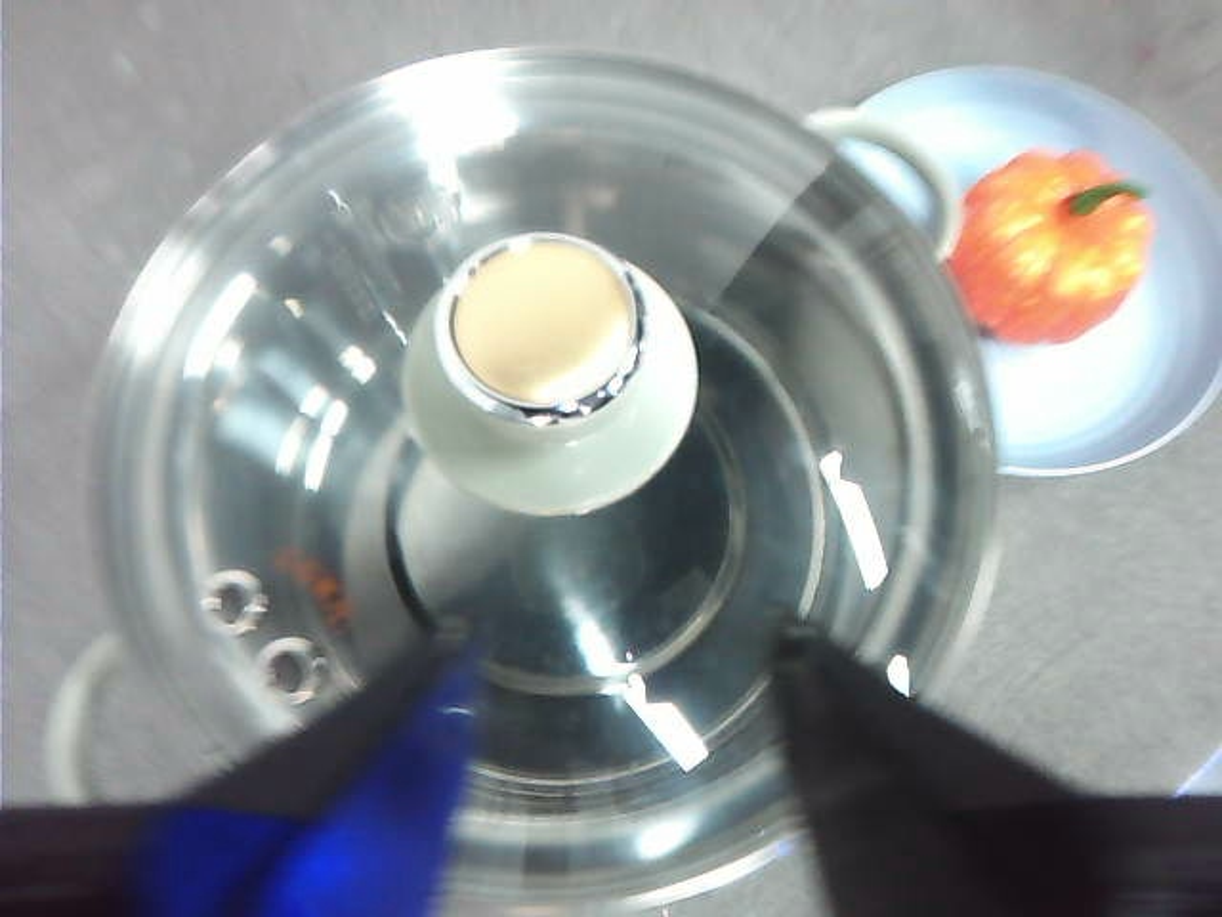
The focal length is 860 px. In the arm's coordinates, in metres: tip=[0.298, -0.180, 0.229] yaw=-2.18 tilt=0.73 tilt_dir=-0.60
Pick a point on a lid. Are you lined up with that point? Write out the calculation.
Lid: pixel (783, 520)
Going straight down, the gripper lands at: (630, 735)
Offset right in the picture ≈ 0.053 m
Offset up in the picture ≈ 0.064 m
Picture right, in the arm's axes = (cos(yaw), sin(yaw)) = (cos(-2.18), sin(-2.18)) = (-0.572, -0.820)
Picture up, in the arm's axes = (-sin(yaw), cos(yaw)) = (0.820, -0.572)
Move = offset right × picture right + offset up × picture up = 0.053 × (-0.572, -0.820) + 0.064 × (0.820, -0.572) = (0.022, -0.080) m
New position = tip + move = (0.298, -0.180) + (0.022, -0.080) = (0.320, -0.260) m
Distance to move = √(0.022² + (-0.080)²) = 0.083 m
Lined up (within 0.02 m)? 0.083 ≥ 0.02, so no
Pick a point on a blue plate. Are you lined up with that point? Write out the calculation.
Blue plate: pixel (1093, 402)
Going straight down, the gripper lands at: (630, 735)
Offset right in the picture ≈ 0.202 m
Offset up in the picture ≈ 0.137 m
Picture right, in the arm's axes = (cos(yaw), sin(yaw)) = (cos(-2.18), sin(-2.18)) = (-0.572, -0.820)
Picture up, in the arm's axes = (-sin(yaw), cos(yaw)) = (0.820, -0.572)
Move = offset right × picture right + offset up × picture up = 0.202 × (-0.572, -0.820) + 0.137 × (0.820, -0.572) = (-0.003, -0.244) m
New position = tip + move = (0.298, -0.180) + (-0.003, -0.244) = (0.295, -0.424) m
Distance to move = √((-0.003)² + (-0.244)²) = 0.244 m
Lined up (within 0.02 m)? 0.244 ≥ 0.02, so no
